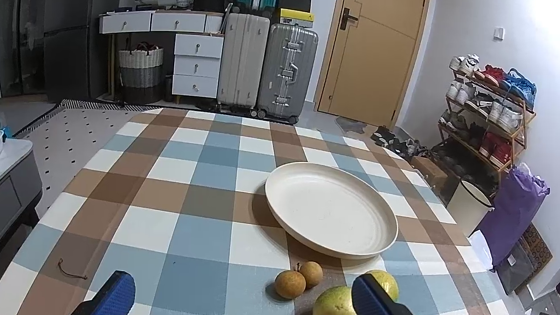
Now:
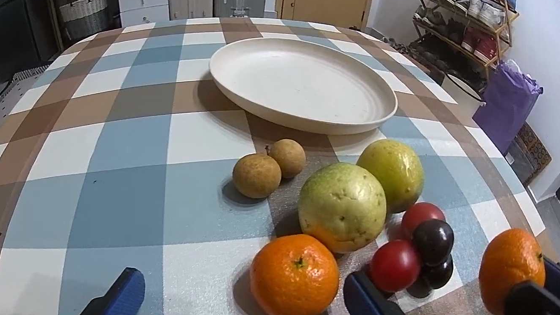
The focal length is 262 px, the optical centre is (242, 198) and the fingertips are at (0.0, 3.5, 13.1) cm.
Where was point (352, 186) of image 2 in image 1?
[346, 303]
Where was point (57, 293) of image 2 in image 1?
out of view
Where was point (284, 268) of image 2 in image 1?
out of view
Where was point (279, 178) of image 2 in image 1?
[304, 288]
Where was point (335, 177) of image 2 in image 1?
[338, 296]
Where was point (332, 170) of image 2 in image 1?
[337, 291]
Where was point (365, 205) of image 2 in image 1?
[352, 314]
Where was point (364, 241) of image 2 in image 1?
out of view
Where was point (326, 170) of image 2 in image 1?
[333, 290]
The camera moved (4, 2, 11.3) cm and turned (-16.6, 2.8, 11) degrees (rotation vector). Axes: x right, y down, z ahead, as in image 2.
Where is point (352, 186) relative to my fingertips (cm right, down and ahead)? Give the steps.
Match in image 1: (346, 303)
Lens distortion: too large to triangulate
Depth ≈ 14.5 cm
Right of the camera ≈ 6.4 cm
Down from the camera ≈ -0.7 cm
Offset = (right, down, depth) − fingertips = (6.4, -0.7, 14.5) − (0.0, 3.5, 13.1) = (6.4, -4.2, 1.4) cm
If I closed now, would that point be between the fingertips? no
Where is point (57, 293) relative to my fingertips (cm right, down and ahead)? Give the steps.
Match in image 1: out of view, so can't triangulate
Depth ≈ 14.7 cm
Right of the camera ≈ -13.6 cm
Down from the camera ≈ 6.9 cm
Offset = (right, down, depth) − fingertips = (-13.6, 6.9, 14.7) − (0.0, 3.5, 13.1) = (-13.6, 3.4, 1.6) cm
If I closed now, would that point be between the fingertips? no
